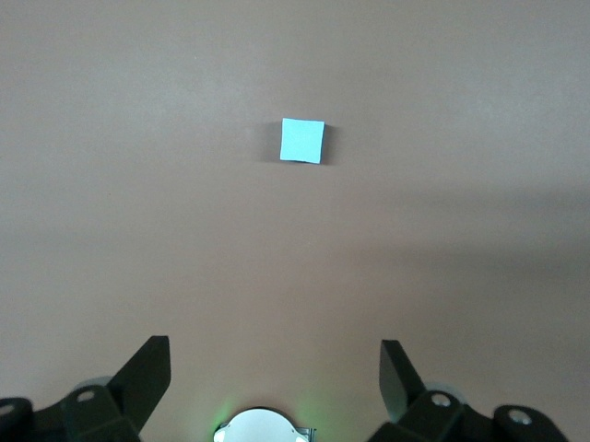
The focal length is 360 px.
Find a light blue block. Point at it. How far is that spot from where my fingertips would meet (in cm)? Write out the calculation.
Where the fingertips would meet: pixel (275, 359), depth: about 16.4 cm
Light blue block: pixel (301, 133), depth: about 51.9 cm
Forward = object depth - fingertip depth = 51.9 - 16.4 = 35.5 cm
Right of the fingertips: about 1.6 cm
Down from the fingertips: about -19.4 cm
Distance = sqrt(forward^2 + right^2 + down^2) = sqrt(35.5^2 + 1.6^2 + (-19.4)^2) = 40.5 cm
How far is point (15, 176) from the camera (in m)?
0.617
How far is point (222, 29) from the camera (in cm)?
54.5
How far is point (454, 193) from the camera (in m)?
0.580
